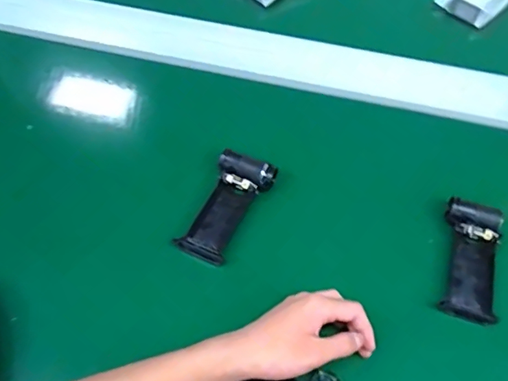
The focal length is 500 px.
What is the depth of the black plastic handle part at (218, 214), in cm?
60.7
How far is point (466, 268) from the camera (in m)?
0.559
